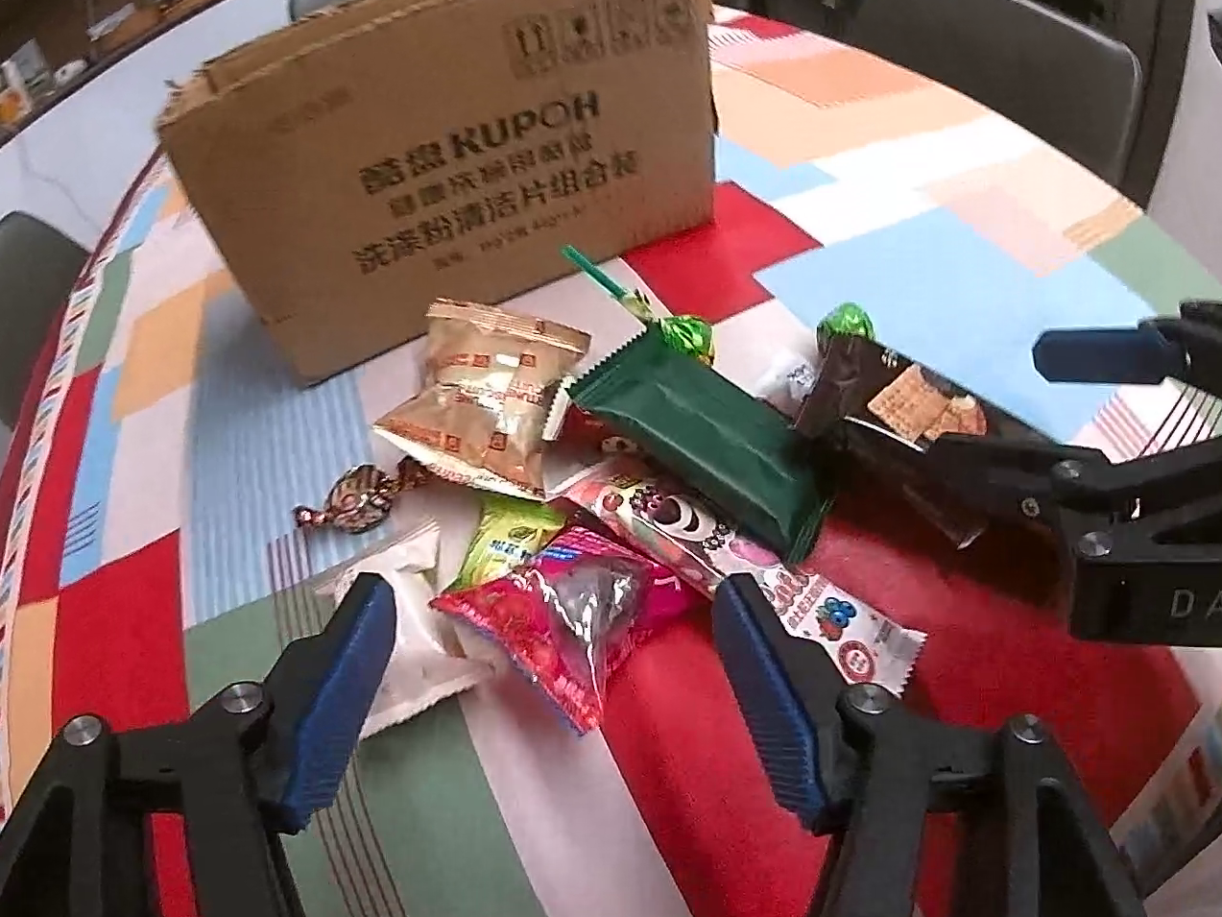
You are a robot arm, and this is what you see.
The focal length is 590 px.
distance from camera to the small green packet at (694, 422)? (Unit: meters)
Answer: The depth is 0.188 meters.
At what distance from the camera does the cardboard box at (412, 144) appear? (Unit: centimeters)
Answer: The cardboard box at (412, 144) sits about 20.8 centimeters away.
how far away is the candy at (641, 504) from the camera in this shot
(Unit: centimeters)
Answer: The depth is 18.2 centimeters.
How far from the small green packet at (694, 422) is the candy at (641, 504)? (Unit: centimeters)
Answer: Approximately 3.2 centimeters.
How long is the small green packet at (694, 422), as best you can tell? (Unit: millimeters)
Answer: 90 millimeters.
